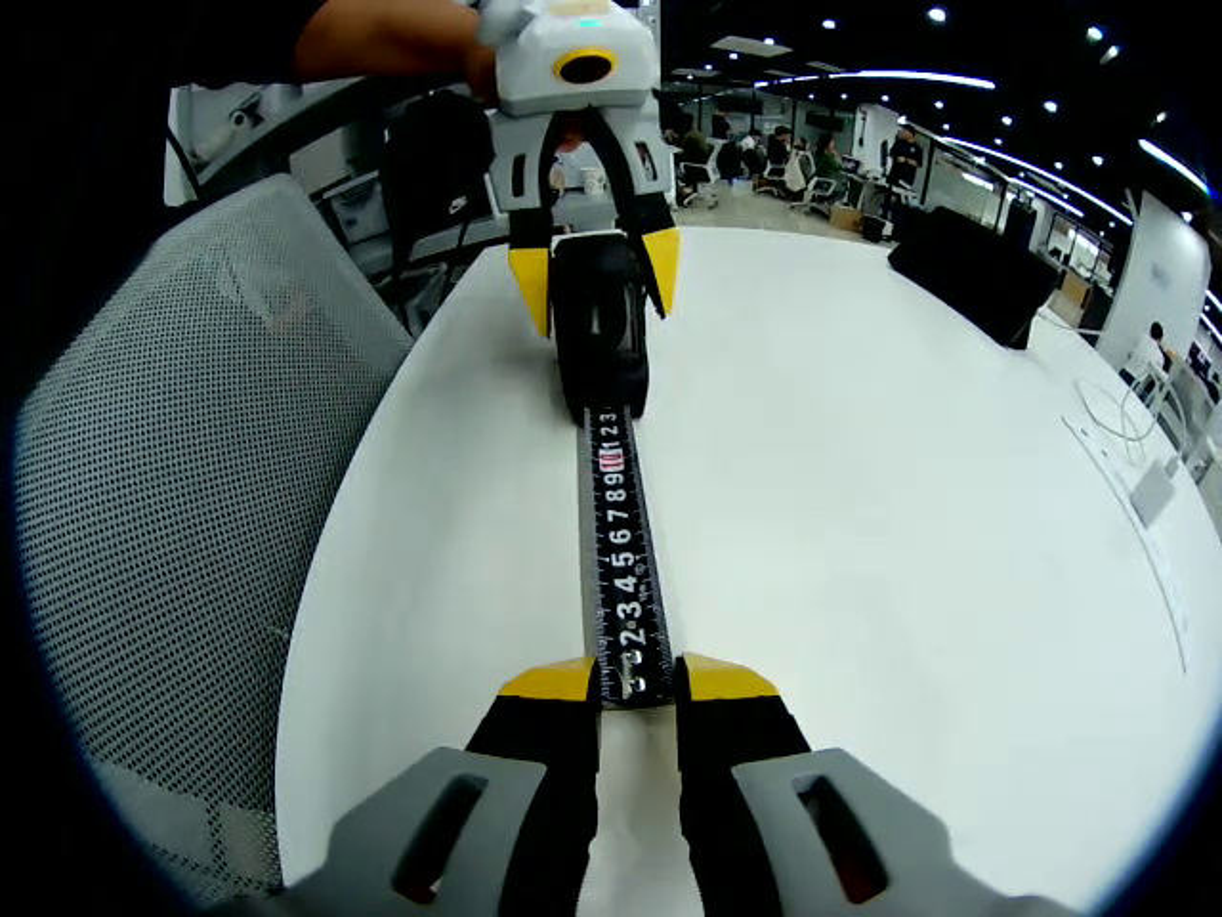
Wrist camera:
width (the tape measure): 2.2 centimetres
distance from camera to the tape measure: 13.1 centimetres
